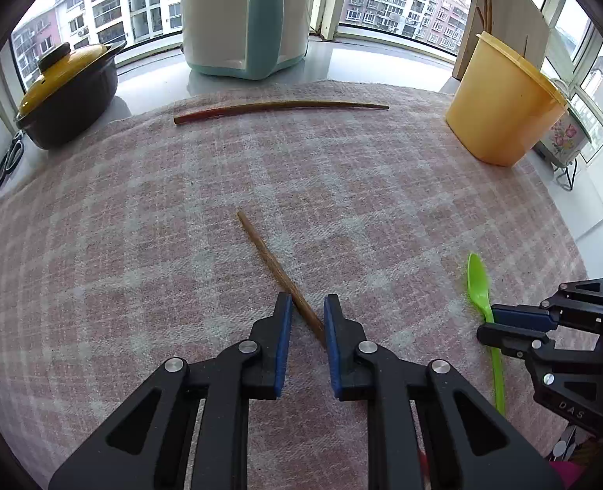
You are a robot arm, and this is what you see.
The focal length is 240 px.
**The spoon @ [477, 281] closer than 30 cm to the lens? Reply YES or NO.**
YES.

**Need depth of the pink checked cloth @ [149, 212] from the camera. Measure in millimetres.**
140 mm.

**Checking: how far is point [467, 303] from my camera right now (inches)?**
5.5 in.

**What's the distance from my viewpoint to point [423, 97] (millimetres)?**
265 mm.

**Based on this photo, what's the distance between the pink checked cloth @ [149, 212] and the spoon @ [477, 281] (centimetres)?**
23.9 cm.

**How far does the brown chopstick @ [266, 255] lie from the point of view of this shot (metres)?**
0.137 m.

